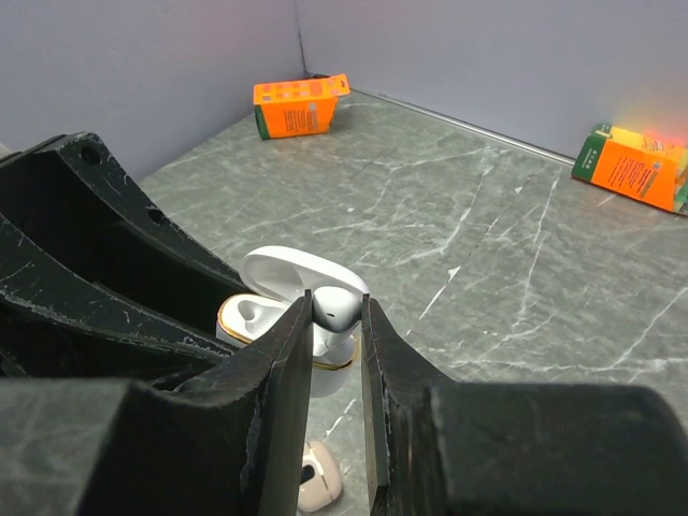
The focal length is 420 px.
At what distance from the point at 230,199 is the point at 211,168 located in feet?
0.307

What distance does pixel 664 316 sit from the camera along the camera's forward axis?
0.474 meters

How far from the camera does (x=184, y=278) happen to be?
0.560 ft

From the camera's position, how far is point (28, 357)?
5.25 inches

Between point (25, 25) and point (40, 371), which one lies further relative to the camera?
point (25, 25)

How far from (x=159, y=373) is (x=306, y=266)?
6.4 cm

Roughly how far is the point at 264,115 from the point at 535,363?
0.557m

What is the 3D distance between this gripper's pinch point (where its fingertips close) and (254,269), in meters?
0.039

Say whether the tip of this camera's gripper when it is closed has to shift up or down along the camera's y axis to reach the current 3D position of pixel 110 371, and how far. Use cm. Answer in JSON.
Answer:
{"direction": "down", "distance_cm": 2.2}

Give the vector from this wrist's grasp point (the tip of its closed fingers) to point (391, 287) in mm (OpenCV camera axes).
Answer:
(54, 21, 371)

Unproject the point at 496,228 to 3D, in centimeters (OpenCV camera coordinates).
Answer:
(19.8, -3.7, 57.9)

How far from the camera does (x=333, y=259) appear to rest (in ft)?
1.817

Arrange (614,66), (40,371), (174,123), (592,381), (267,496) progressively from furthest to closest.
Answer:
(174,123)
(614,66)
(592,381)
(40,371)
(267,496)

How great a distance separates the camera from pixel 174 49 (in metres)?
0.675

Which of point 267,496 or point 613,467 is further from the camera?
point 267,496

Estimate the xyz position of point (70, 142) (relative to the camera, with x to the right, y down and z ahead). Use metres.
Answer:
(-0.103, -0.041, 0.153)

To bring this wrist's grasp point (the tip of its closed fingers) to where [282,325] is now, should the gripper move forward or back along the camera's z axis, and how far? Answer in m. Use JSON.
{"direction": "back", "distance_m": 0.032}

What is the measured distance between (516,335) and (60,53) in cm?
67.8

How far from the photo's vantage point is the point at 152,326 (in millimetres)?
141

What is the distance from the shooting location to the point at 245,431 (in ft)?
0.219

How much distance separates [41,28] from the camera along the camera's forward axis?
527 mm

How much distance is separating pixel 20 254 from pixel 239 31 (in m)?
0.753

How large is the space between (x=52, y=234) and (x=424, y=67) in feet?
2.393

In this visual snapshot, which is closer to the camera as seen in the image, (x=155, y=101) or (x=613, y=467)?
(x=613, y=467)

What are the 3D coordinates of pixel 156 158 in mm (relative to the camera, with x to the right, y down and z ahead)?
(-342, -170, 735)

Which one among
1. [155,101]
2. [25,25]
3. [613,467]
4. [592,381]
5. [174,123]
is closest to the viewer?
[613,467]

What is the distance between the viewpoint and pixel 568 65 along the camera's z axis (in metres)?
0.613
